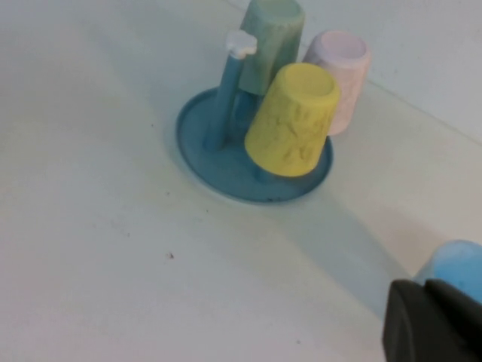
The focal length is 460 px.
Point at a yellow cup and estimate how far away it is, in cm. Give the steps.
Pixel: (285, 139)
Edge pixels: (271, 172), (318, 66)
Size in the image = sqrt((318 - 271)^2 + (172 - 66)^2) = 116 px
Real size: about 10.3 cm
Depth = focal length * real size / size in the image = 460 * 10.3 / 116 = 40.8 cm
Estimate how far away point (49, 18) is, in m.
0.609
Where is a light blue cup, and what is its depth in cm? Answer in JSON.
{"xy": [456, 263], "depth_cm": 39.8}
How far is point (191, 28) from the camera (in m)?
0.652
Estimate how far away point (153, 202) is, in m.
0.460
